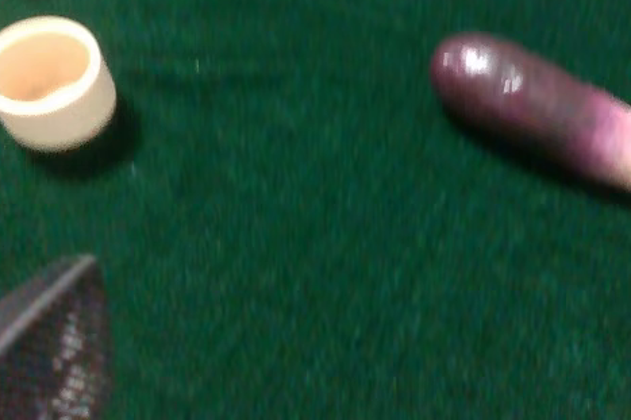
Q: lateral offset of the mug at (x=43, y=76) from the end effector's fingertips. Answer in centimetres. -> 18.3 cm to the left or so.
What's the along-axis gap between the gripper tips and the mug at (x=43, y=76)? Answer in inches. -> It's 11.8 in.
